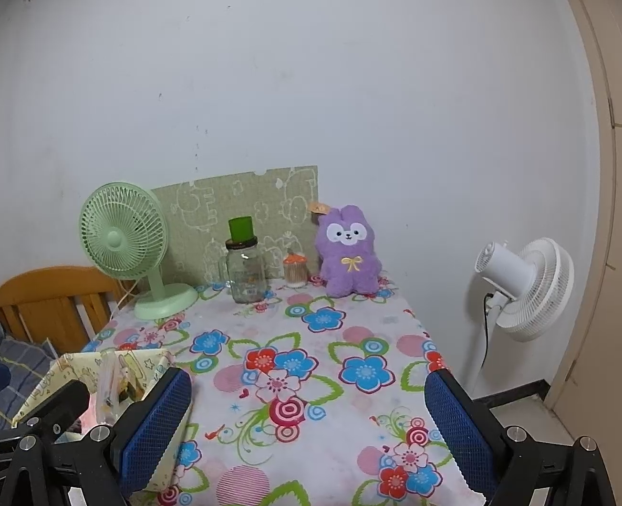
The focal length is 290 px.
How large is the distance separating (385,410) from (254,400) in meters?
0.173

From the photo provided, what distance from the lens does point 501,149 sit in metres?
0.690

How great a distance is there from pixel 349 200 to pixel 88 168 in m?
0.759

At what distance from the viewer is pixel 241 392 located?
37.0 centimetres

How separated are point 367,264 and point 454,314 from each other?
16.47 inches

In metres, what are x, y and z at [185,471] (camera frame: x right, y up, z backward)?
(-0.141, -0.238, -0.237)

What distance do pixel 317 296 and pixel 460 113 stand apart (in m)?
0.621

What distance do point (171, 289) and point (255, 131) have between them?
1.473ft

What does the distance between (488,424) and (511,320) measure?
28.41 inches

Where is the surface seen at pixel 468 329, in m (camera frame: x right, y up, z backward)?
(0.528, -0.241, -0.855)

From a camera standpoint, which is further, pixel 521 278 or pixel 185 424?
pixel 521 278

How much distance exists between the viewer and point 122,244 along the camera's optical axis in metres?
0.502

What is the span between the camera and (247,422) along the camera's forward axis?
316mm

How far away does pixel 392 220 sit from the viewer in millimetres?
747

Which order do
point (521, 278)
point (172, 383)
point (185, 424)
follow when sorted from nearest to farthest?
point (172, 383) → point (185, 424) → point (521, 278)

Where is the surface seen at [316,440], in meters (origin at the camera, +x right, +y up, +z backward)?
(0.007, -0.211, -0.285)

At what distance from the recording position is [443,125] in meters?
0.674

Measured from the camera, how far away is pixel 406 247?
2.519 ft

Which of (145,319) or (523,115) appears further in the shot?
(523,115)

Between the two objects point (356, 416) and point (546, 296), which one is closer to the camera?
point (356, 416)

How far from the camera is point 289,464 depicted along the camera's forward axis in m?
0.254

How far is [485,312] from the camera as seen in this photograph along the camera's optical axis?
26.00 inches

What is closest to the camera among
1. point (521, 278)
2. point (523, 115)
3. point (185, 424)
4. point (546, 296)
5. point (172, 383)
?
point (172, 383)
